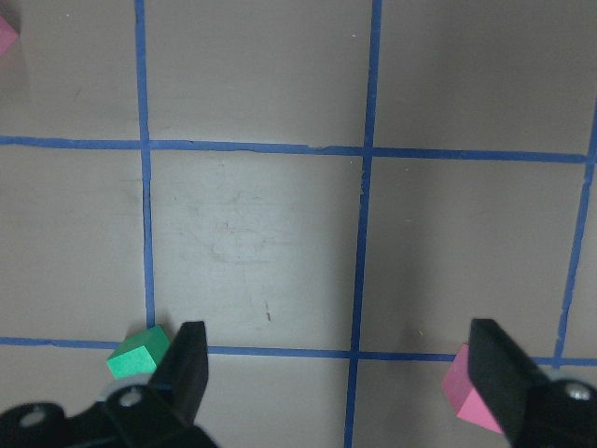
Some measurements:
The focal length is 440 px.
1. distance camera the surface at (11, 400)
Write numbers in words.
five hundred thirty-five millimetres
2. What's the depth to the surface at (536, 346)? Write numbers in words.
five hundred nine millimetres
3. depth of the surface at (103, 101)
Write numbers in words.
four hundred fifty-nine millimetres
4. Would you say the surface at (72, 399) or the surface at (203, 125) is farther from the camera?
the surface at (72, 399)
